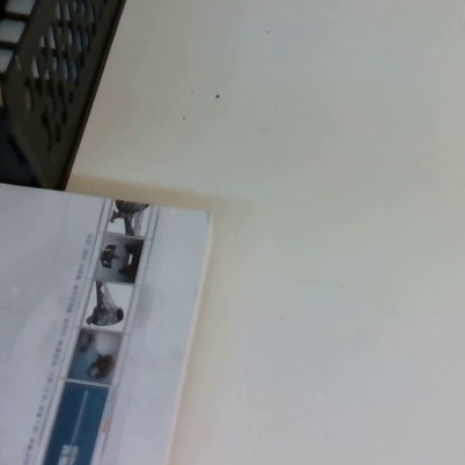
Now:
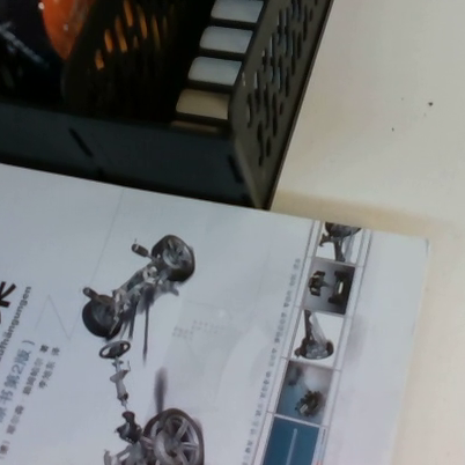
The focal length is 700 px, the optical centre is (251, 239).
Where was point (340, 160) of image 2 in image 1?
[134, 146]
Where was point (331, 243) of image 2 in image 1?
[121, 219]
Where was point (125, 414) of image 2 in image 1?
out of view
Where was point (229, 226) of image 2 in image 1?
[21, 206]
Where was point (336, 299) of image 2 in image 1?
[126, 269]
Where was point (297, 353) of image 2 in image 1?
[89, 321]
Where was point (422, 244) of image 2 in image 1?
[203, 217]
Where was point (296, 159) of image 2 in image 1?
[92, 146]
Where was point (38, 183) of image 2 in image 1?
out of view
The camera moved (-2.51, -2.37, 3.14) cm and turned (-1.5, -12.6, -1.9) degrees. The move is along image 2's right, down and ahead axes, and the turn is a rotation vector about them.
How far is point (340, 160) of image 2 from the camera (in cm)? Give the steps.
Same point in image 1: (134, 146)
Lens distortion: small
With the camera's turn undone = (134, 146) rotated by (1.5, 12.6, 1.9) degrees = (292, 127)
Shift in x = 292 - 340 = -48 px
Pixels from centre = 292 - 251 = 41 px
Depth = (focal length · move right - pixels from centre · move ahead) / shift = (700 · (-2.51) - 41 · 3.14) / (-48) = (-1757 - 128.74) / (-48) = -1885.74 / (-48) = 39.3 cm
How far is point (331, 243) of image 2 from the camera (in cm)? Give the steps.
Same point in image 1: (121, 219)
Lens distortion: small
With the camera's turn undone = (121, 219) rotated by (1.5, 12.6, 1.9) degrees = (277, 199)
Shift in x = 277 - 331 = -54 px
Pixels from centre = 277 - 251 = 26 px
Depth = (focal length · move right - pixels from centre · move ahead) / shift = (700 · (-2.51) - 26 · 3.14) / (-54) = (-1757 - 81.64) / (-54) = -1838.64 / (-54) = 34.0 cm
